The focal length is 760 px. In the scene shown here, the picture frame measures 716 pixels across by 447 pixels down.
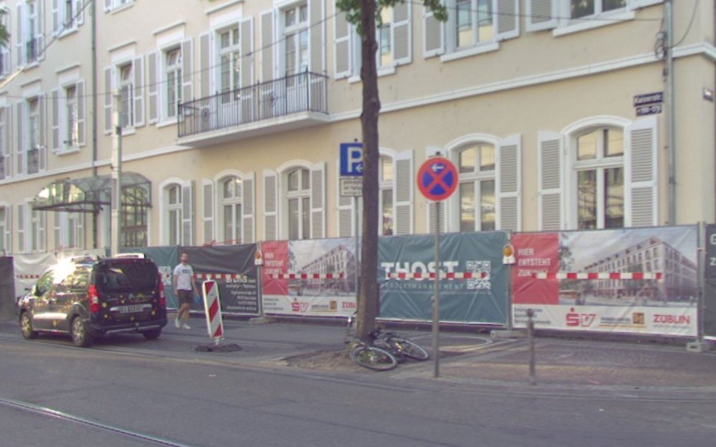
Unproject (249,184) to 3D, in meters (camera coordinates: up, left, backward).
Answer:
(1.01, 2.90, -20.30)

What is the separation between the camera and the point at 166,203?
23.2 m

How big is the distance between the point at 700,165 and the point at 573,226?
250cm

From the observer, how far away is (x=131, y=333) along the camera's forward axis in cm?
1534

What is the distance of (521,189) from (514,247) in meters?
1.27

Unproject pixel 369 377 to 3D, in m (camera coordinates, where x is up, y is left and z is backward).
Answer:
(-2.04, -0.16, -10.22)

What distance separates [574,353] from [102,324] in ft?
29.9

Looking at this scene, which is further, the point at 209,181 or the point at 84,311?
the point at 209,181

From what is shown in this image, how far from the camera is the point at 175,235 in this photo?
23.0m

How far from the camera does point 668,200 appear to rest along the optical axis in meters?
12.9

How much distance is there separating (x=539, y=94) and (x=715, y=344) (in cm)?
552

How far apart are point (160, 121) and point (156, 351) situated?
1082 centimetres

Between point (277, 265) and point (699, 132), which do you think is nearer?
point (699, 132)

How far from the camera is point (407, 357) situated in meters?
11.6

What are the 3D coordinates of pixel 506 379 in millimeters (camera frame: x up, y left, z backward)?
(-1951, -1906, -9635)

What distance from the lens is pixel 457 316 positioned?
15077 mm

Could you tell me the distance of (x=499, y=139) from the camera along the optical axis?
15.2 meters

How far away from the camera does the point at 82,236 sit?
26.2 metres

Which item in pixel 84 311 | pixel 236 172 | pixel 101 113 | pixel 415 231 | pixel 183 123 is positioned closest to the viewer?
pixel 84 311

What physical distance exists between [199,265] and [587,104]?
11096 millimetres

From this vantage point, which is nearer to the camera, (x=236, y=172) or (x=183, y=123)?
(x=236, y=172)

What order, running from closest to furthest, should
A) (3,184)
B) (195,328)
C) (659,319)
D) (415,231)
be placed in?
(659,319) → (415,231) → (195,328) → (3,184)

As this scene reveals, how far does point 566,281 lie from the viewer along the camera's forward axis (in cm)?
1358
